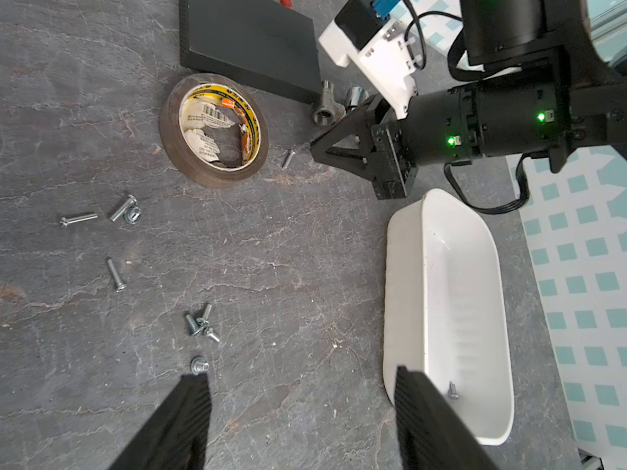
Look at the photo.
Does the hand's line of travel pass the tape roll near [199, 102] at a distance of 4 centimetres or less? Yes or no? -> No.
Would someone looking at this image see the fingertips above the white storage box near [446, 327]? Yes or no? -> No.
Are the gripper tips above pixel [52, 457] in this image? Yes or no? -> Yes.
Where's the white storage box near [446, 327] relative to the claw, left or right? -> Right.
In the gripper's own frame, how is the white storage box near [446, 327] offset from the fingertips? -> 19.5 centimetres right, then 26.2 centimetres down, then 27.5 centimetres forward.
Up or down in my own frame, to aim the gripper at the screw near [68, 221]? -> Down.
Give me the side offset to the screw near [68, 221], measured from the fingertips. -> 15.8 centimetres left.
